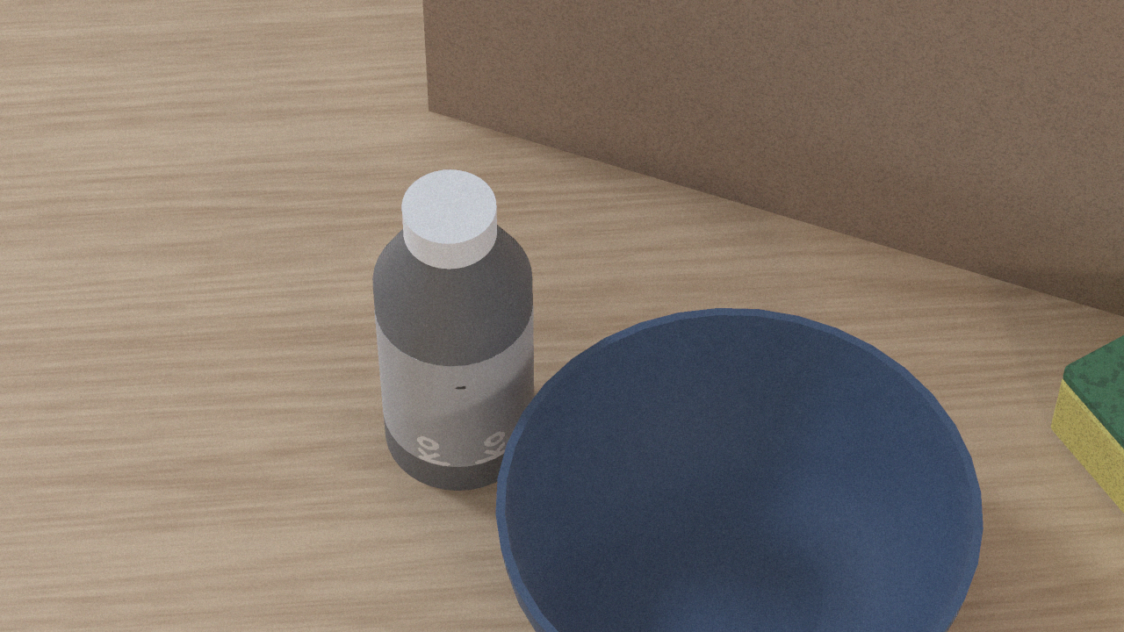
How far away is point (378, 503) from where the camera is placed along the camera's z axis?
1004 mm

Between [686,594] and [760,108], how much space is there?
18.0 centimetres

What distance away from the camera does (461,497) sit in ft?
3.30

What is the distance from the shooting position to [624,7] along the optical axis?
1.02m

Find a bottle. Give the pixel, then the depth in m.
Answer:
[453, 333], 0.936 m

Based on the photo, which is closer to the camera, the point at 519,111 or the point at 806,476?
the point at 806,476

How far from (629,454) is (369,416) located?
9.7cm

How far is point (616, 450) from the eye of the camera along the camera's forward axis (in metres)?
0.99

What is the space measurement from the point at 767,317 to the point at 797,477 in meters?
0.06

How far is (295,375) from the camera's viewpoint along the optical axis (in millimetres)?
1036

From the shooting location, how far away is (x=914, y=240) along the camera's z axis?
3.486 ft

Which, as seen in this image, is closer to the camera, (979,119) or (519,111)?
(979,119)

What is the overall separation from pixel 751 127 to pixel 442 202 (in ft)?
0.54

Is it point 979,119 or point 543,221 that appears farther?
point 543,221

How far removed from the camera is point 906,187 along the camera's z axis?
1041mm

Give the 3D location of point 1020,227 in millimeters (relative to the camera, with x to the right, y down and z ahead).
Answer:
(163, -31, 1035)

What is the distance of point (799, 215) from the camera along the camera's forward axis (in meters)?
1.08

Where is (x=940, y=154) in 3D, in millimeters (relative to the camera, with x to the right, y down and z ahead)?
(133, -56, 1021)
